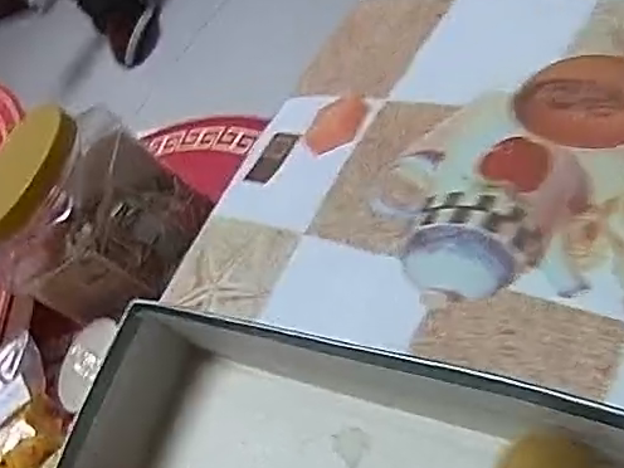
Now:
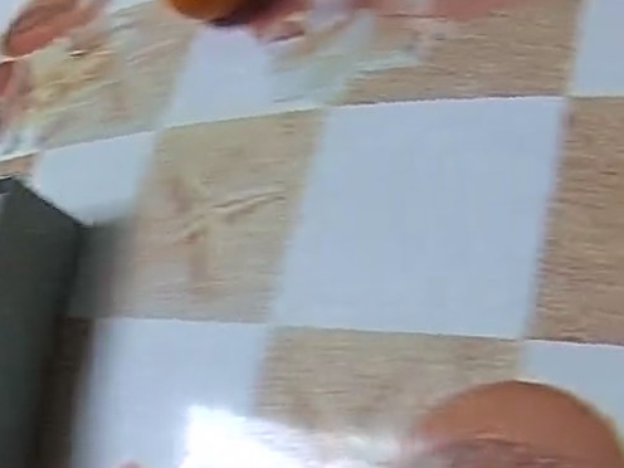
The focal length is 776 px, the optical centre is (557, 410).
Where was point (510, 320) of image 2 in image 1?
out of view
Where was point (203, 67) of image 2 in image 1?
out of view
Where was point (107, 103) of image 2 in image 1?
out of view
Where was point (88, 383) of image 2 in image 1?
out of view
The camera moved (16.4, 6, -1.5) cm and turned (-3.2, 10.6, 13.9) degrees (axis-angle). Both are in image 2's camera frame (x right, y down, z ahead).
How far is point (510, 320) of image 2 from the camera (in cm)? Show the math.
Match in image 1: out of view, so can't triangulate
Estimated depth: about 16.6 cm
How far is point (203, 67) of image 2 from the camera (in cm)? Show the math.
Match in image 1: out of view, so can't triangulate
Estimated depth: about 21.1 cm
